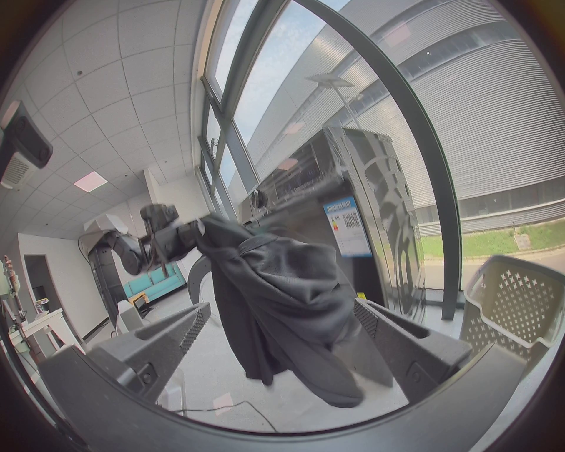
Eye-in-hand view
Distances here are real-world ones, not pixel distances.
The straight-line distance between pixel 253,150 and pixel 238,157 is 22.3 centimetres.
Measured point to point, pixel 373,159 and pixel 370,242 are 18.5 centimetres apart.
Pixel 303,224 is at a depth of 35.4 centimetres.
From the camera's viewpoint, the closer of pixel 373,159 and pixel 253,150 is pixel 373,159.
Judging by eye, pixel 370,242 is 23.6 centimetres from the camera.
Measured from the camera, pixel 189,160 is 359.9 centimetres away.
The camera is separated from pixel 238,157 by 163.6 centimetres.
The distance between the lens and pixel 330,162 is 22.6 centimetres.
